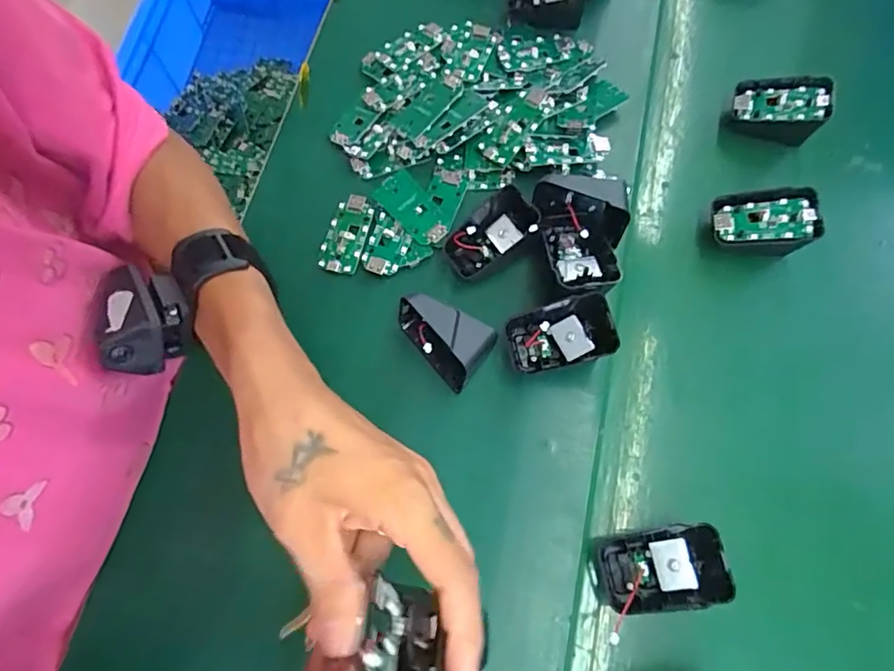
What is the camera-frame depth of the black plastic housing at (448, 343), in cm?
37.2
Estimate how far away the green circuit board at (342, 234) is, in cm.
41.6
